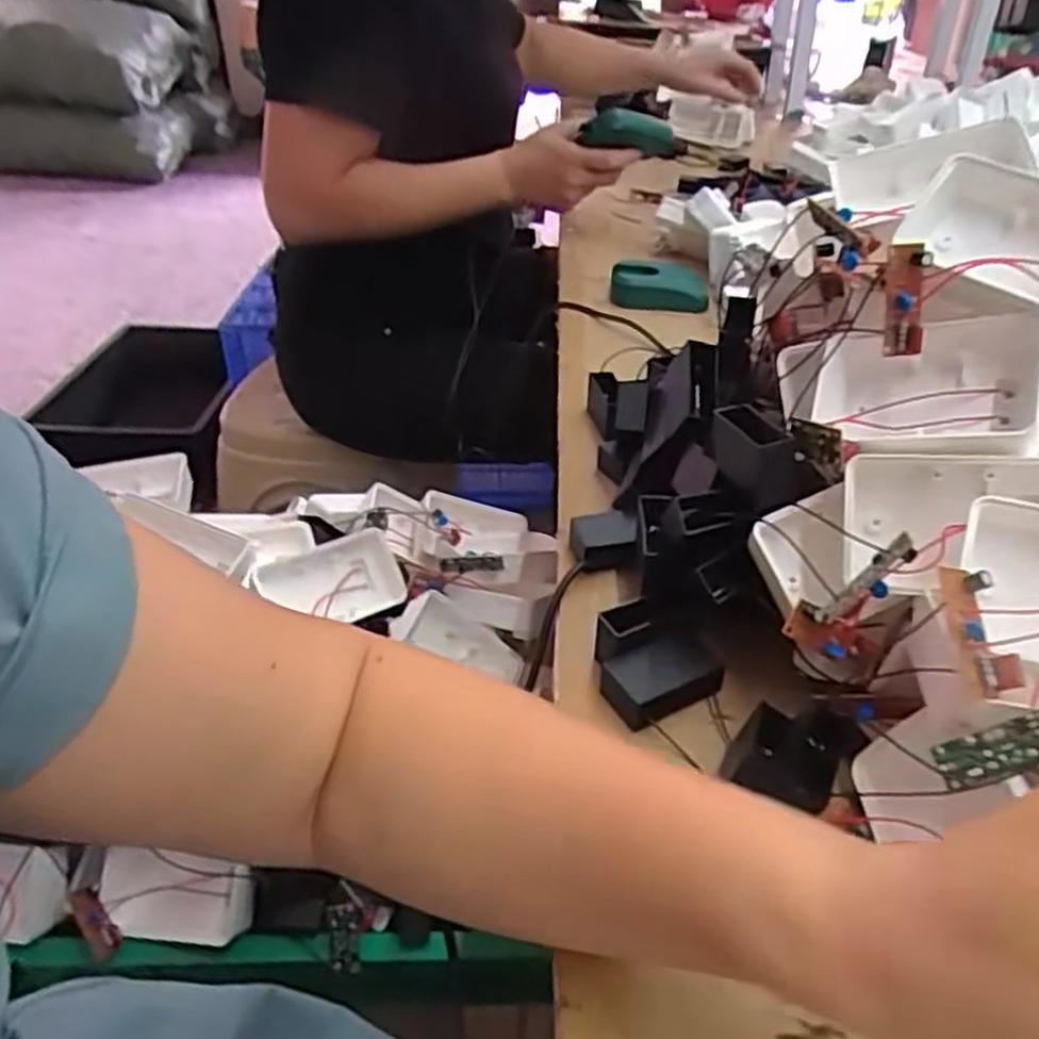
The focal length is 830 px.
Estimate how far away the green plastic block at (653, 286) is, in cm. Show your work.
Endpoints: (610, 283), (707, 290)
True size ≈ 9.1 cm
Size in the image = √((707 − 610)² + (290 − 283)²) = 97 px
Distance from the camera = focal length × true size / size in the image = 830 × 9.1 / 97 = 77.9 cm
